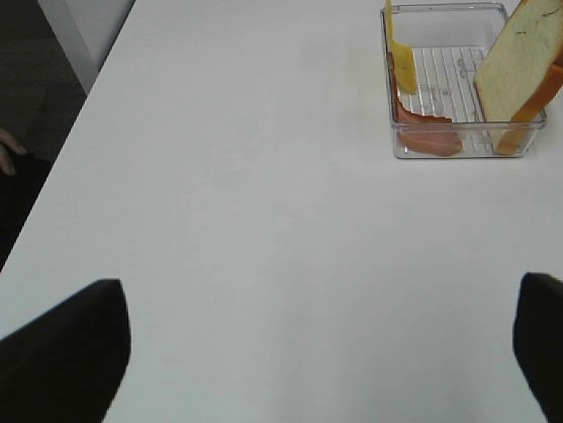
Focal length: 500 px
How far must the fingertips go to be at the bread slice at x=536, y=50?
roughly 379 mm

